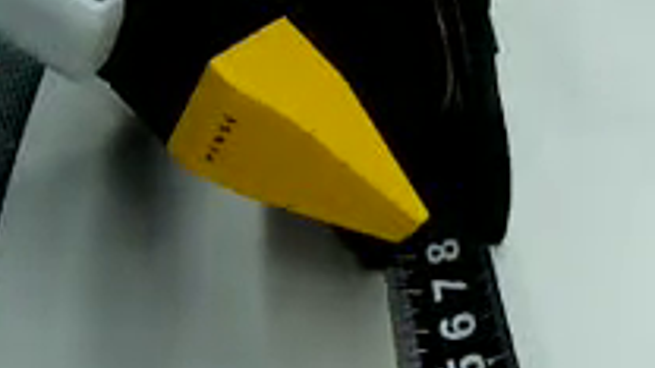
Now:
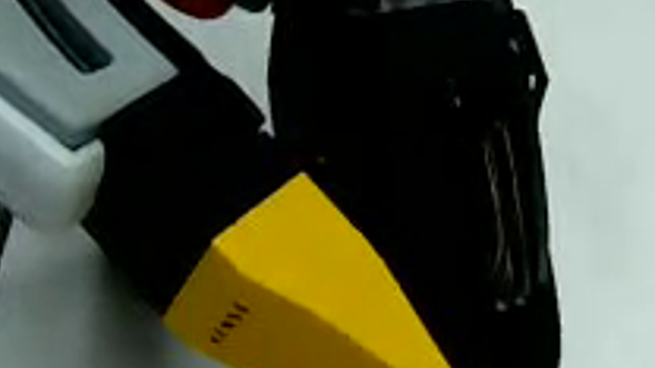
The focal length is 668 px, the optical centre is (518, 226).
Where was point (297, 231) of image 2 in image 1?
[278, 58]
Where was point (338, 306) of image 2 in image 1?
[308, 110]
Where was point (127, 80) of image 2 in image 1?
out of view
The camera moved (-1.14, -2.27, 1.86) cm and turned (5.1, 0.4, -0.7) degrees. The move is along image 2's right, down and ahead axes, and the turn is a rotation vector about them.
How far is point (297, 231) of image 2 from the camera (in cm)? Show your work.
In image 1: (278, 58)
Lens distortion: too large to triangulate
Estimated depth ~ 9.5 cm
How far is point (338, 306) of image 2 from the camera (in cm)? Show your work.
In image 1: (308, 110)
Lens distortion: too large to triangulate
Estimated depth ~ 9.5 cm
